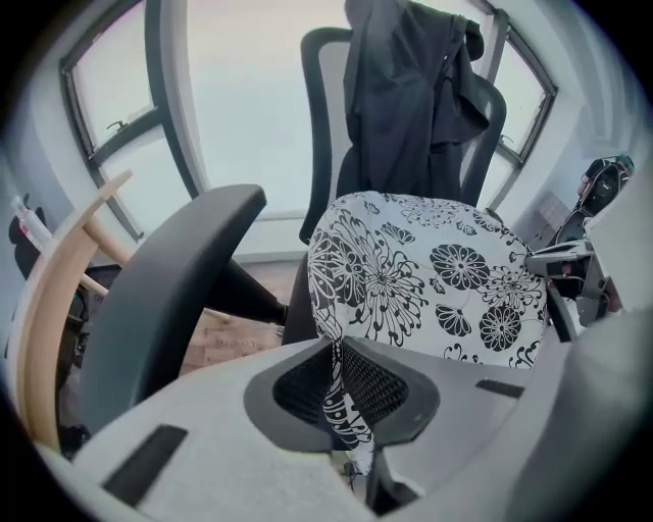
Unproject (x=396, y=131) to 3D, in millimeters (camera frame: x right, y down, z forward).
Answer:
(123, -242, 222)

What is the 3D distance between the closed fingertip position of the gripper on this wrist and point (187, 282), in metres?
0.10

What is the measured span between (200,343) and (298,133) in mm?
1153

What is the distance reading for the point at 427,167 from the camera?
0.838ft

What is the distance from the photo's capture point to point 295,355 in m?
0.08

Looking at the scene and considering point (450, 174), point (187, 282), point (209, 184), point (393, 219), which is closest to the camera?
point (187, 282)

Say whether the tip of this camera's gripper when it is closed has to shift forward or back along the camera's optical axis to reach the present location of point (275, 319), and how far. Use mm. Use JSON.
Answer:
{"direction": "forward", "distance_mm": 173}

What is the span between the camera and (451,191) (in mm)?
275

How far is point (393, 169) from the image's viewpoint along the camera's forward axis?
0.27 m

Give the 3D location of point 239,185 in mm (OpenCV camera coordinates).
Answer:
(-96, -81, 140)

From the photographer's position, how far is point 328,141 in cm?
25.8

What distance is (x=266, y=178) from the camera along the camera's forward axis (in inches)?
31.81

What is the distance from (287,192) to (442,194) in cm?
85.1

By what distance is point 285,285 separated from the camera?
2.694 ft

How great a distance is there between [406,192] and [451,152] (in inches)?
5.30

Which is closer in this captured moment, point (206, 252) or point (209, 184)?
point (206, 252)

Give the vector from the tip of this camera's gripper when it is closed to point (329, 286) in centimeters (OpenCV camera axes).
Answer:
(-0.9, -3.3, 1.0)

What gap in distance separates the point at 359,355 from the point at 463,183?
17.55 inches

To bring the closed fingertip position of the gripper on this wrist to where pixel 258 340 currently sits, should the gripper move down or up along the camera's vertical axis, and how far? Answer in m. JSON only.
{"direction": "down", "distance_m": 0.311}

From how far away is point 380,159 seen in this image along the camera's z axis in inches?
10.02

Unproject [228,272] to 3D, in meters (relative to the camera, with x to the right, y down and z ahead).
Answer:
(-0.099, 0.011, 0.134)

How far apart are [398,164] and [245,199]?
28.4cm

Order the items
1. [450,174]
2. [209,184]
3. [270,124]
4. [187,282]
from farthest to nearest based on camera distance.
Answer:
[209,184] > [270,124] > [450,174] > [187,282]

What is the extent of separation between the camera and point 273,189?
0.87 m

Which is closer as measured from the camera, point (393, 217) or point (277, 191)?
point (393, 217)

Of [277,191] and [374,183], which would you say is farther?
[277,191]

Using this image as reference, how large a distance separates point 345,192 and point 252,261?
78.7 cm
